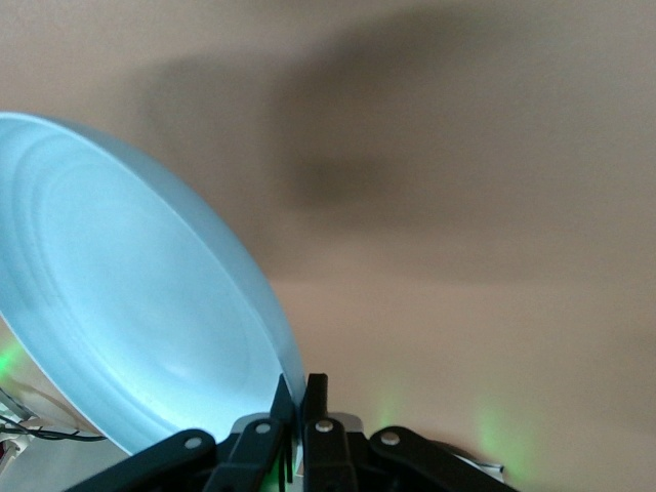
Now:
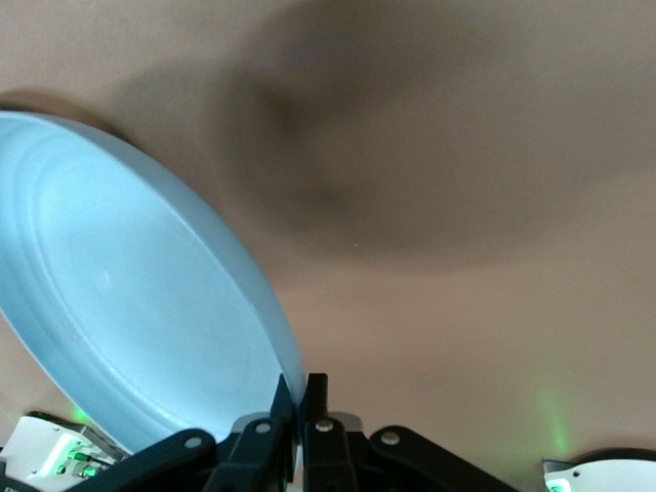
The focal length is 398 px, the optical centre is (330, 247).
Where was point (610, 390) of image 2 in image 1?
[398, 390]
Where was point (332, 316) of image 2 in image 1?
hidden
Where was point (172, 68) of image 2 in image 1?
[43, 100]
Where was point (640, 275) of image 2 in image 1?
[392, 303]
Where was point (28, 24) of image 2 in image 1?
out of view
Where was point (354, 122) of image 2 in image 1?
[177, 163]
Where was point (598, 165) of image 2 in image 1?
[343, 220]
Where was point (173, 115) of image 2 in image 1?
hidden
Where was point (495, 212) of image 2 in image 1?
[285, 242]
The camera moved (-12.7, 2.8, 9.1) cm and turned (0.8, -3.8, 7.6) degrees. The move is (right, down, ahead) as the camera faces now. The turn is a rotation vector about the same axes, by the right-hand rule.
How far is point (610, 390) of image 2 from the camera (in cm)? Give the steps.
Match in image 1: (398, 390)
Lens distortion: small
Without the rotation = (398, 390) rotated by (-0.8, 3.8, -7.6) degrees = (445, 386)
Parallax in x = 445 - 610 = -165 px
Pixels from centre = 445 - 330 = 115 px
Depth = (focal length * move right - pixels from centre * move ahead) / parallax = (398 * (-12.7) - 115 * 9.1) / (-165) = (-5054.6 - 1046.5) / (-165) = -6101.1 / (-165) = 37.0 cm
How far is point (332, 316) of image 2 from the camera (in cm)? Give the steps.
Match in image 1: hidden, so can't triangulate
Estimated depth ~ 37.7 cm
